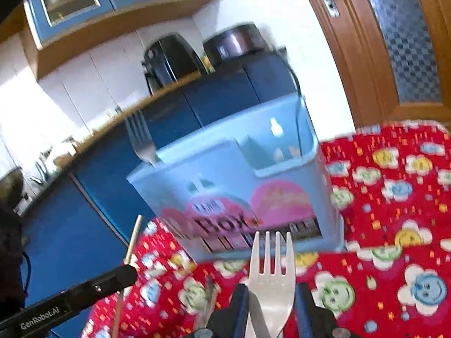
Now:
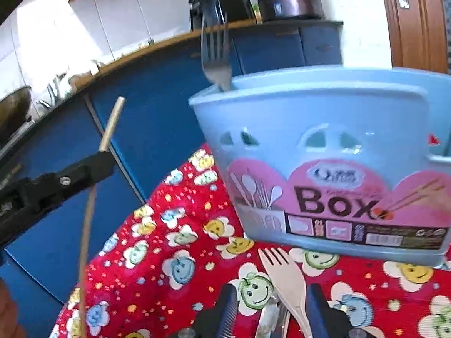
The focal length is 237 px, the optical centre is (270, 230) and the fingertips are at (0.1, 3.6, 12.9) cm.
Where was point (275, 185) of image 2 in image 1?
[186, 221]
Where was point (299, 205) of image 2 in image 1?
[205, 231]
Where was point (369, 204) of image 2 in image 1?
[241, 218]
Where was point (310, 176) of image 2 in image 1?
[196, 211]
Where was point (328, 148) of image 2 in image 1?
[199, 191]
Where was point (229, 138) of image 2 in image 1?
[154, 199]
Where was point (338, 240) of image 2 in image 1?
[241, 248]
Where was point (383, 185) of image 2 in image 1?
[238, 204]
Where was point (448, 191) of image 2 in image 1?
[293, 191]
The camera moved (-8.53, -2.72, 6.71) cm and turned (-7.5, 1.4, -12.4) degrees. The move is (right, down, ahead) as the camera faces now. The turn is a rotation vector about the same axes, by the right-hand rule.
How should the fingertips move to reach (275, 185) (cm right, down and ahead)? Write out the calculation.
Same point in image 1: (186, 221)
Lens distortion: small
With the camera's turn undone = (186, 221) rotated by (7.5, -1.4, 12.4) degrees = (185, 171)
Parallax in x = 185 − 275 = -90 px
Pixels from centre = 185 − 270 = -85 px
Depth = (focal length × move right − pixels from centre × move ahead) ÷ parallax = (237 × (-8.53) − (-85) × 6.71) ÷ (-90) = (-2021.61 − (-570.35)) ÷ (-90) = -1451.26 ÷ (-90) = 16.1 cm
Right of the camera = (x − centre x) × depth ÷ focal length = (275 − 270) × 16.1 ÷ 237 = 0.3 cm
Down from the camera = (y − centre y) × depth ÷ focal length = (185 − 230) × 16.1 ÷ 237 = -3.1 cm
From the fingertips = (right, down, depth) − fingertips = (0.3, -3.1, 16.1) − (0.1, 3.6, 12.9) = (0.2, -6.7, 3.2) cm
Between the fingers? no
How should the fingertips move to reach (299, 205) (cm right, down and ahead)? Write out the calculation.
Same point in image 1: (205, 231)
Lens distortion: small
With the camera's turn undone = (205, 231) rotated by (7.5, -1.4, 12.4) degrees = (203, 185)
Parallax in x = 203 − 299 = -96 px
Pixels from centre = 203 − 270 = -67 px
Depth = (focal length × move right − pixels from centre × move ahead) ÷ parallax = (237 × (-8.53) − (-67) × 6.71) ÷ (-96) = (-2021.61 − (-449.57)) ÷ (-96) = -1572.04 ÷ (-96) = 16.4 cm
Right of the camera = (x − centre x) × depth ÷ focal length = (299 − 270) × 16.4 ÷ 237 = 2.0 cm
Down from the camera = (y − centre y) × depth ÷ focal length = (205 − 230) × 16.4 ÷ 237 = -1.7 cm
From the fingertips = (right, down, depth) − fingertips = (2.0, -1.7, 16.4) − (0.1, 3.6, 12.9) = (1.9, -5.3, 3.5) cm
Between the fingers? no
